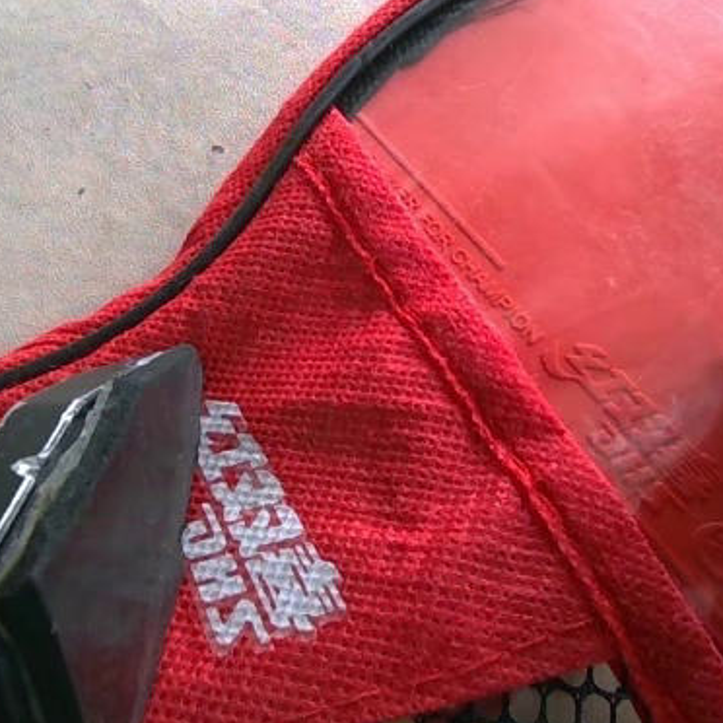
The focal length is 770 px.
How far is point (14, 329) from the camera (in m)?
0.118
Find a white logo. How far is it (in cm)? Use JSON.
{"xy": [247, 543], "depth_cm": 9.2}
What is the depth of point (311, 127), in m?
0.118
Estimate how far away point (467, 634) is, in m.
0.085
